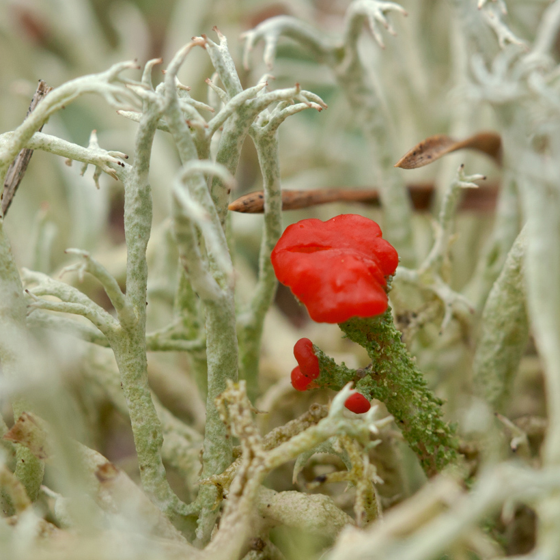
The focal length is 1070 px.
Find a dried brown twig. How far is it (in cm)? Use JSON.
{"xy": [6, 201], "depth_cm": 4.6}
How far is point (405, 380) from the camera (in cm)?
4.1
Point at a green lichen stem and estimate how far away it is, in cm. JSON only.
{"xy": [403, 390], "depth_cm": 4.1}
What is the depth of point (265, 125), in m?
0.042
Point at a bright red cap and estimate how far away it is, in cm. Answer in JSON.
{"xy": [336, 266], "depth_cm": 3.8}
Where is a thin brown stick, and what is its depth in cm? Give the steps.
Location: (362, 198)
Edge pixels: (227, 207), (497, 194)
Size in the image = √((497 - 227)² + (207 - 194)²) = 270 px
Physical size ≈ 1.4 cm
Distance from the camera = focal length · physical size / size in the image = 1070 · 1.4 / 270 = 5.5 cm
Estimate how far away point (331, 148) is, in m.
0.068
